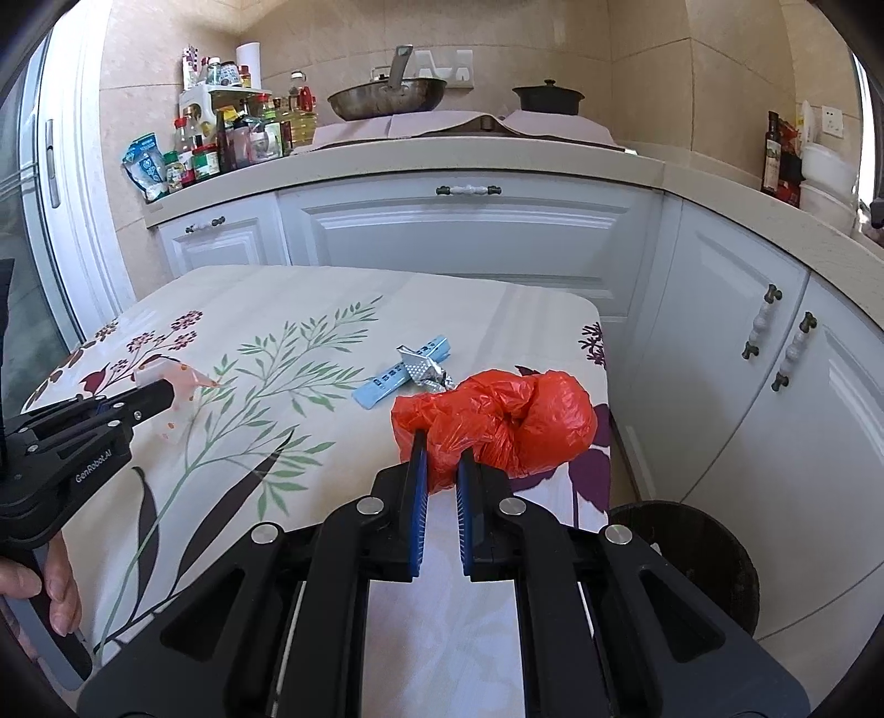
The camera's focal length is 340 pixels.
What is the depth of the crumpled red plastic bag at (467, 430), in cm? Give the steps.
Physical size ≈ 8.1 cm
Endpoints: (395, 442), (594, 409)
Apparent size = sqrt((594 - 395)^2 + (442 - 409)^2) = 202 px
Depth = focal length * physical size / apparent size = 340 * 8.1 / 202 = 13.6 cm
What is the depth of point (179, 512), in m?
0.156
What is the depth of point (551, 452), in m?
0.125
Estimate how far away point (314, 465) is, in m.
0.198
